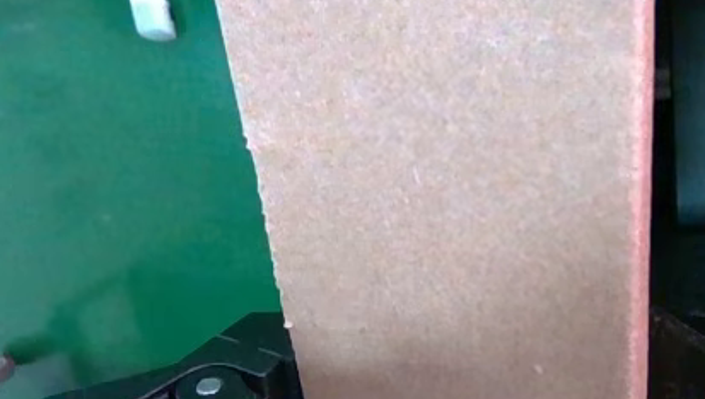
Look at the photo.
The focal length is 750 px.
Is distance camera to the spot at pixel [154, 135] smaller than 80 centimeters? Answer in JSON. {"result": false}
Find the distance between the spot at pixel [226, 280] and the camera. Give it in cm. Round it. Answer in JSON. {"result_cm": 163}
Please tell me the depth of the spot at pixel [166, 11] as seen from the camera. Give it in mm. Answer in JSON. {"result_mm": 1435}
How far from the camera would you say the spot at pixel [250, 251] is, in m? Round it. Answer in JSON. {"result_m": 1.57}
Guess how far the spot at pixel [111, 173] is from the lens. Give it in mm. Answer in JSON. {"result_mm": 1660}
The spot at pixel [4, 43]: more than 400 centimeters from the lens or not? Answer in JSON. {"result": false}
